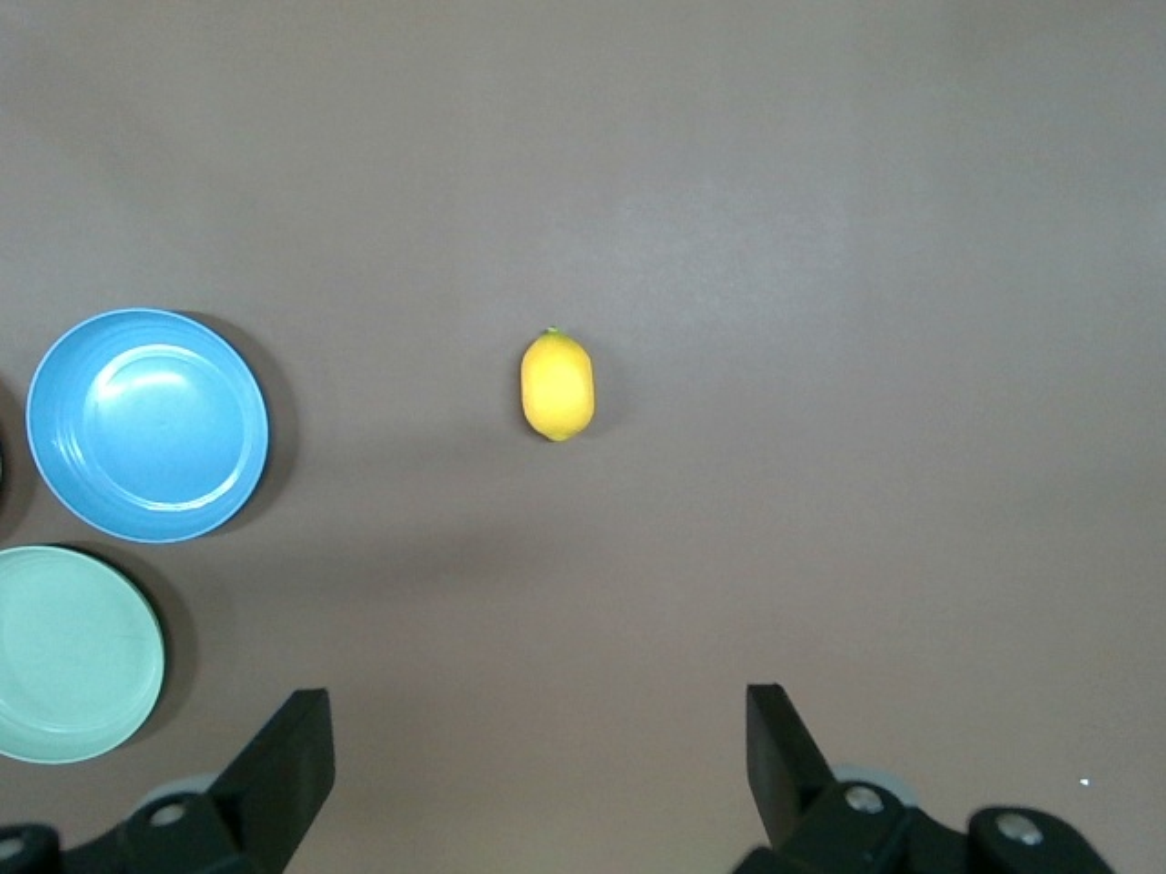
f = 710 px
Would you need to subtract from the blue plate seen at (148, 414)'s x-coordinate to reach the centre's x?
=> no
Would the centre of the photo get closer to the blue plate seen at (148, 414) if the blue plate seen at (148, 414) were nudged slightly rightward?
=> yes
